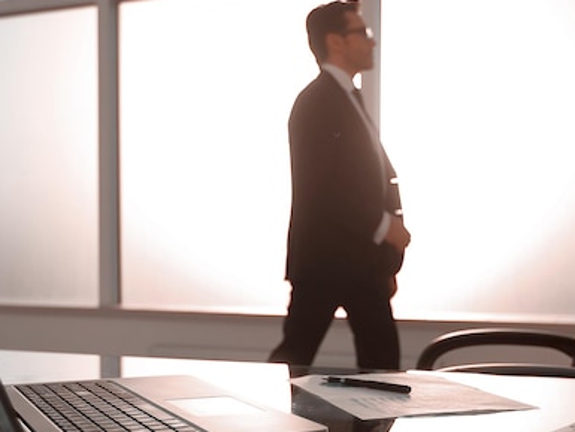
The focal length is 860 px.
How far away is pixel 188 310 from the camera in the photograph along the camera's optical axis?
171 inches

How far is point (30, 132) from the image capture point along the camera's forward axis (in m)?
4.87

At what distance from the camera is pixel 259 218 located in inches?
169

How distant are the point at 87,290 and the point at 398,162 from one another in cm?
187

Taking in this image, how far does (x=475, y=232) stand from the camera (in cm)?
394

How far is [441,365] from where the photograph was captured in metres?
3.91

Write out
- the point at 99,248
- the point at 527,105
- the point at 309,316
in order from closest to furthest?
the point at 309,316 → the point at 527,105 → the point at 99,248

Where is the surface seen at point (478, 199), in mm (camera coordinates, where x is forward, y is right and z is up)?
(3921, 870, 75)

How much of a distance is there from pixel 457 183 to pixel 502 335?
6.28ft

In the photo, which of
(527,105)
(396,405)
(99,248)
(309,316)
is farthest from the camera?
(99,248)

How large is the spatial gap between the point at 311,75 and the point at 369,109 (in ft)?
1.16

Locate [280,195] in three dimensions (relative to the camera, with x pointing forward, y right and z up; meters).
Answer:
(4.26, -0.04, 0.10)

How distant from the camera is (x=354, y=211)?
2.96m

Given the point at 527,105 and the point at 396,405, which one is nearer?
the point at 396,405

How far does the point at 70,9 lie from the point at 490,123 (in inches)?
93.5

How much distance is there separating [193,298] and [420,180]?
1.32 meters

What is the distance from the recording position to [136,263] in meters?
4.61

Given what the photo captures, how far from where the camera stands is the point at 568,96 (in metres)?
3.78

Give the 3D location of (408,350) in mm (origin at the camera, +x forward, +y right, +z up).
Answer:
(3931, 554, -615)

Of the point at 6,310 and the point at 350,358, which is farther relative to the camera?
the point at 6,310

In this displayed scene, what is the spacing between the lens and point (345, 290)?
118 inches

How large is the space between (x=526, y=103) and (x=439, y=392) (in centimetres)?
288
